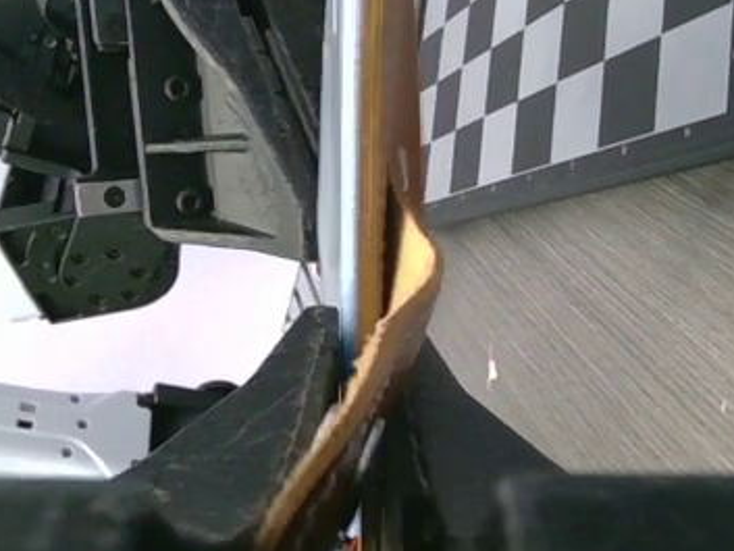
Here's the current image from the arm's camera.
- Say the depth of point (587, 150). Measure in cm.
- 34.5 centimetres
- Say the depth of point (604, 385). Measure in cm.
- 35.1 centimetres
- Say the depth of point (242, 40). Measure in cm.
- 20.5 centimetres
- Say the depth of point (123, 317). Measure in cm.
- 83.0 centimetres
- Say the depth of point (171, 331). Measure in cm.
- 84.7 centimetres
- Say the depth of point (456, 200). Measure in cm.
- 46.0 centimetres
